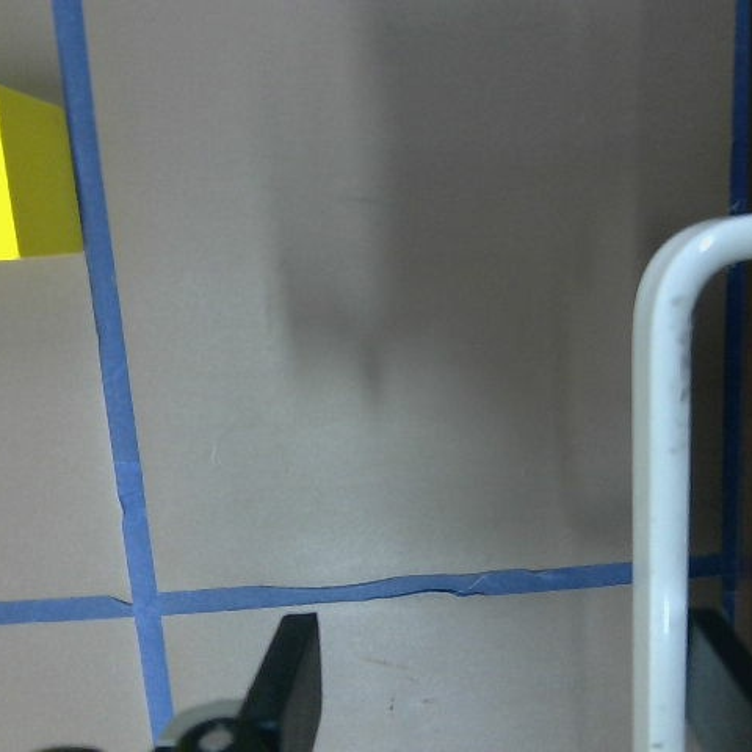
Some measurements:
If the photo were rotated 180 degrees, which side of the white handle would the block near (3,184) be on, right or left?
right
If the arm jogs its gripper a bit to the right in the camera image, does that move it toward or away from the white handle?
toward
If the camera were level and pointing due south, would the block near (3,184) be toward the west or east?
east
